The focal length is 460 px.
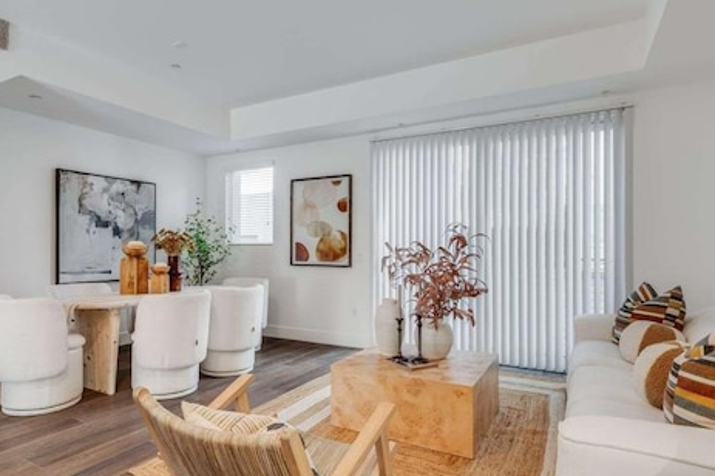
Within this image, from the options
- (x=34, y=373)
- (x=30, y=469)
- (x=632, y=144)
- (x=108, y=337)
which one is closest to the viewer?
(x=30, y=469)

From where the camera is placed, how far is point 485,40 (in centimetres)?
388

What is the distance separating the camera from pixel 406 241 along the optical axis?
505 centimetres

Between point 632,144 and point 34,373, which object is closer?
point 34,373

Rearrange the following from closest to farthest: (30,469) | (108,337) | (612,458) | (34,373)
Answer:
1. (612,458)
2. (30,469)
3. (34,373)
4. (108,337)

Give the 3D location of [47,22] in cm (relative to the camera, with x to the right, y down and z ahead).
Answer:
(-234, -162, 328)

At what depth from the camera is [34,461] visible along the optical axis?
232 cm

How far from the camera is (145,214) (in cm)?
541

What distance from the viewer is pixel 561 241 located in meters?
4.34

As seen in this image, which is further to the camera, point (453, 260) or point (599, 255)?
point (599, 255)

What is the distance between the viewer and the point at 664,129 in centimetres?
407

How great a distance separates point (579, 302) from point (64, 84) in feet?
15.8

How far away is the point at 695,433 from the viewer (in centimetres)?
131

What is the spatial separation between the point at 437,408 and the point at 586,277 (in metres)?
2.32

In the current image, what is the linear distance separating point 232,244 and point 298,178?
4.60ft

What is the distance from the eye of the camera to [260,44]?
12.3ft

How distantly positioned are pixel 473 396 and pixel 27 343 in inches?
113

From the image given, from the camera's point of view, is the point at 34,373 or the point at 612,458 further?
the point at 34,373

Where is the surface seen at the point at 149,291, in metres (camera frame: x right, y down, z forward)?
(-1.81, 0.46, 3.79)

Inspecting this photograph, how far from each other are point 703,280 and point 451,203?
2130 mm

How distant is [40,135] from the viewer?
4383 mm

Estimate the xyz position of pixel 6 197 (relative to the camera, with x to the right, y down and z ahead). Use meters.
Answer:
(-3.36, -0.39, 4.10)

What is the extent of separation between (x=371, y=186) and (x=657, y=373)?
3552mm
